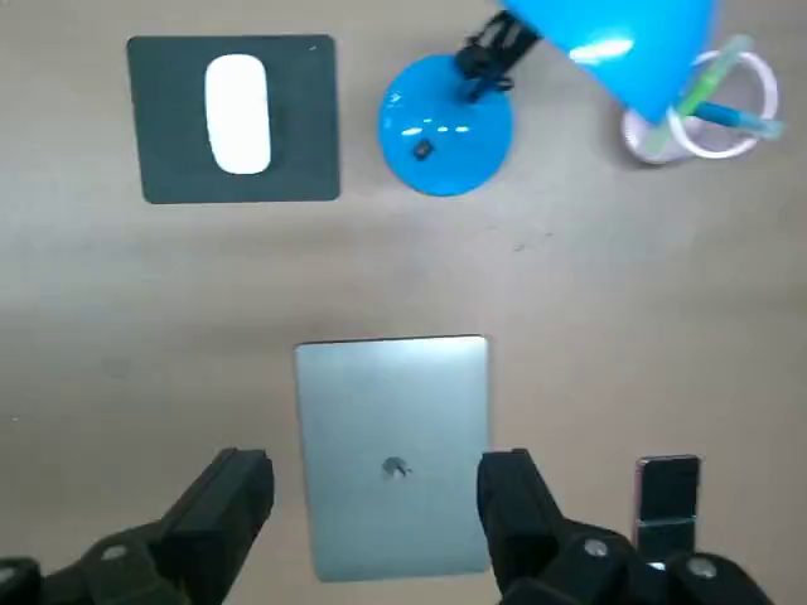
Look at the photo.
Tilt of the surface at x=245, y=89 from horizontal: 3°
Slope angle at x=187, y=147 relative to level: 1°
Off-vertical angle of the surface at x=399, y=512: 90°
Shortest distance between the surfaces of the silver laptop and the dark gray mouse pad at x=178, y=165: 15.6 centimetres
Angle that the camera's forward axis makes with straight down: 10°
